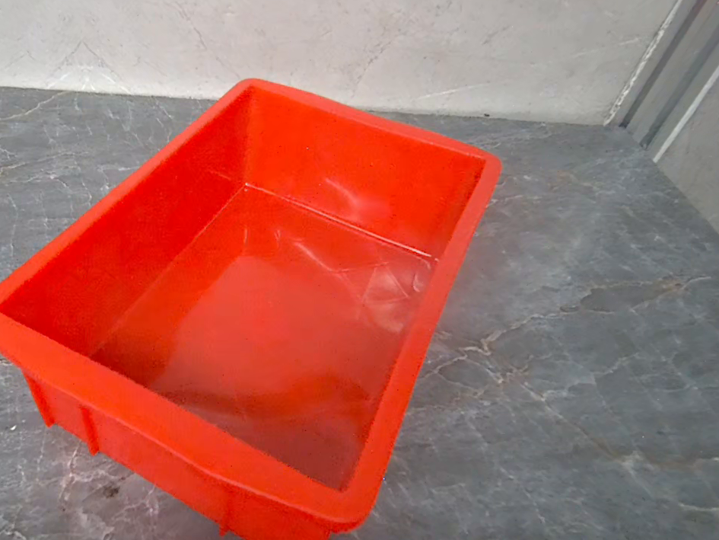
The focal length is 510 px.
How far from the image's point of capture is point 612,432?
9.75 inches

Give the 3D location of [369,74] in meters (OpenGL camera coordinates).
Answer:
(0.001, 0.141, -0.436)

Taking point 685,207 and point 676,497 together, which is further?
point 685,207

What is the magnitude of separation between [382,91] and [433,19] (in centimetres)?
5.5

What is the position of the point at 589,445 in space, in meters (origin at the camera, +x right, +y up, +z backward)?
(0.090, -0.069, -0.239)

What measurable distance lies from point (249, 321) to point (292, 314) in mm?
22

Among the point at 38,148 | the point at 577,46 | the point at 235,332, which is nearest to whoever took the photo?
the point at 235,332

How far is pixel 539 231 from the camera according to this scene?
350 millimetres

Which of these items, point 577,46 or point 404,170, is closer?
point 404,170

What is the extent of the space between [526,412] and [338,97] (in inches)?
11.31

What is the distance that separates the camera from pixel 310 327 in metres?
0.24

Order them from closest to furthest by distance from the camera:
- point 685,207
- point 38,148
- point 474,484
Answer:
point 474,484
point 38,148
point 685,207

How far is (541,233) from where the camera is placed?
348mm

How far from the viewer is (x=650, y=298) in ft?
1.05

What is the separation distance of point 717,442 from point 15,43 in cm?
48.8

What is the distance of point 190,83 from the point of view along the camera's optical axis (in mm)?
411

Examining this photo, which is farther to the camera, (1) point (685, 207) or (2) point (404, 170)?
(1) point (685, 207)

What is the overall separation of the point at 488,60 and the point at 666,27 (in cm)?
11.6

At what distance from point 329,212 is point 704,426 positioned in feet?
0.63

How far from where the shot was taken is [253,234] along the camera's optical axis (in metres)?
0.28

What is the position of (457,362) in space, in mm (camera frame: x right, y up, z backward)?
(42, -41, -255)

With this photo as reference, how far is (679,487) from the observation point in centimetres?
23.5

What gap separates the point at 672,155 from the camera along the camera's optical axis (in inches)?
18.70
